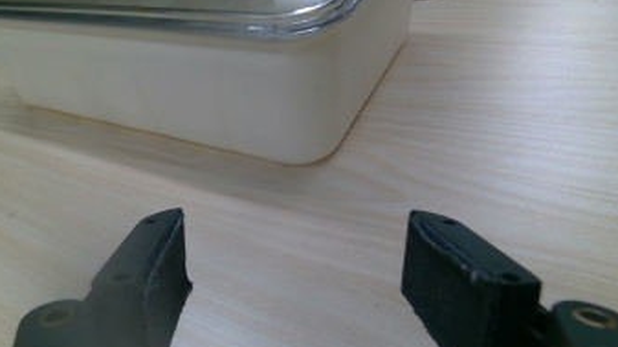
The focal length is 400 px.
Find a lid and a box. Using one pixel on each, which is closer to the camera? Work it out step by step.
Lid: pixel (253, 15), depth ≈ 16.4 cm
Box: pixel (242, 72), depth ≈ 18.5 cm
Compare the depths: 16.4 < 18.5
Closer: lid
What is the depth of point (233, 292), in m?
0.173
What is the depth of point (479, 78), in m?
0.255
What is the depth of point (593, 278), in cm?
15.2
